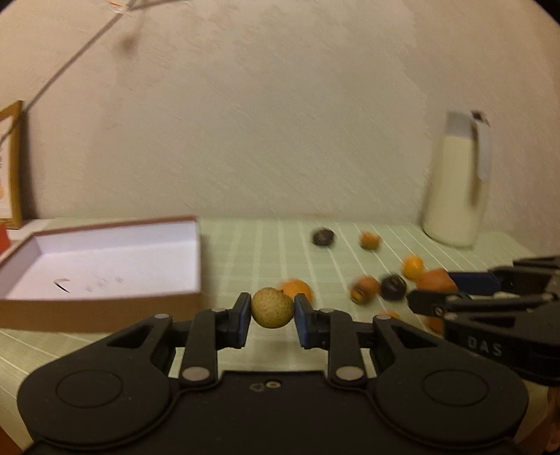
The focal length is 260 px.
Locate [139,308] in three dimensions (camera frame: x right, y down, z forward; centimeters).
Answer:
(-12.6, 6.7, 21.2)

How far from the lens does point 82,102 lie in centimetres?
41.8

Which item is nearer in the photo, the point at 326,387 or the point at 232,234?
the point at 326,387

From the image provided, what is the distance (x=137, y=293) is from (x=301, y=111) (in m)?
0.423

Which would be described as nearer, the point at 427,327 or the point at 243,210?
the point at 427,327

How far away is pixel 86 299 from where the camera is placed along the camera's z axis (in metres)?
0.191

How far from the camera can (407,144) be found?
0.492m

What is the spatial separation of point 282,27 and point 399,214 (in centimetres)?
48.1

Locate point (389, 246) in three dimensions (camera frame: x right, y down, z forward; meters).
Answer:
(0.203, 0.018, 0.435)

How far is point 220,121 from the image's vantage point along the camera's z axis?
469 mm

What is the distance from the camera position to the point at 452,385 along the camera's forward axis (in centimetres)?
4.6

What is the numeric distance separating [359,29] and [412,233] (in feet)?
1.462

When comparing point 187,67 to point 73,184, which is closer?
point 187,67

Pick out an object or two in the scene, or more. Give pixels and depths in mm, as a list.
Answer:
- tan longan (272,307): 133 mm

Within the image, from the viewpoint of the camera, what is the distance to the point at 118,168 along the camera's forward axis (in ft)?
1.610

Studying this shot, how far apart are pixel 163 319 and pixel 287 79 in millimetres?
486

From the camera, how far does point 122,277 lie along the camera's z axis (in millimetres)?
307

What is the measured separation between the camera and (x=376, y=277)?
1.131 ft
